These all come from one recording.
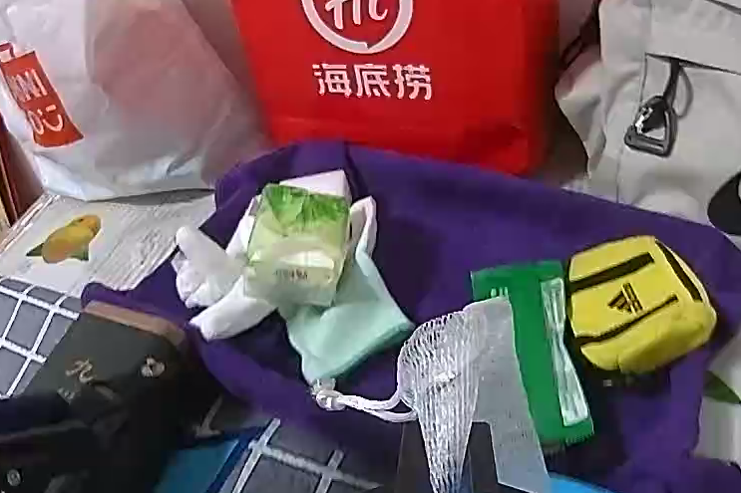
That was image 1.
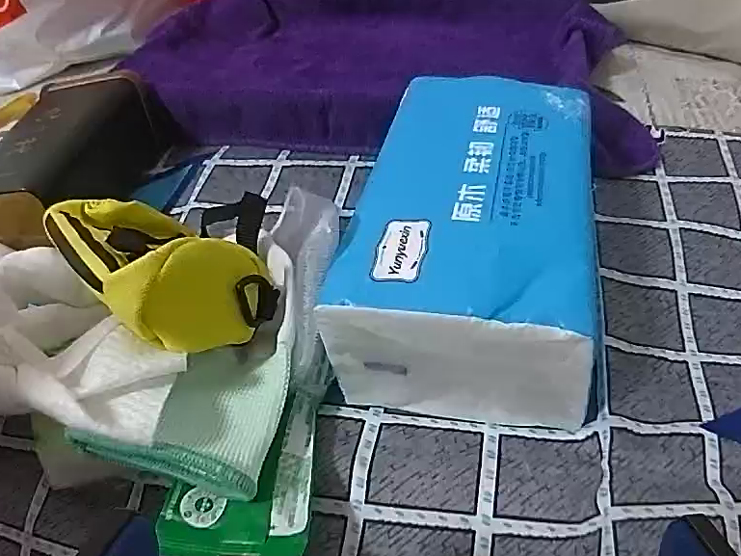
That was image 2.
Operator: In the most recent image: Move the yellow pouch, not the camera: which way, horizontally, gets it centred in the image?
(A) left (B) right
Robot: B
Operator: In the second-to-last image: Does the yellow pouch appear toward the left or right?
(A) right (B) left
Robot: A
